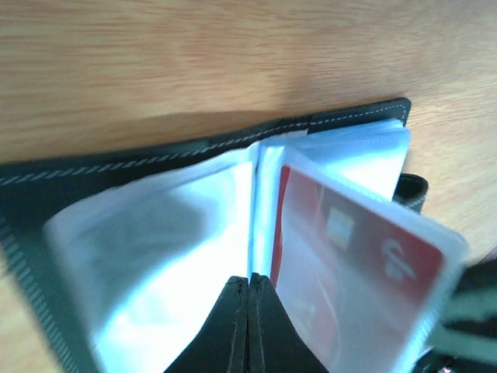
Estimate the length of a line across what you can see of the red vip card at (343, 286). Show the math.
Actual size ≈ 5.1 cm
Opposite edges: (273, 249), (413, 323)
Size in the image = √((413 - 273)² + (323 - 249)²) = 158 px
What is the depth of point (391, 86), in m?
0.13
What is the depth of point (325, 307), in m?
0.10
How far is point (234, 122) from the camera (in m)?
0.10
